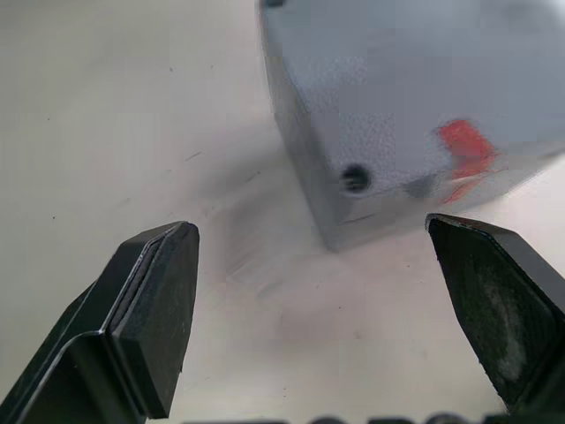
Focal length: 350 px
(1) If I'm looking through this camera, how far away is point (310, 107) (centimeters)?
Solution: ~8 cm
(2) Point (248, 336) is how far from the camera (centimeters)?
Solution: ~12 cm
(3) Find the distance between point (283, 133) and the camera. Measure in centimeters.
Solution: ~14 cm
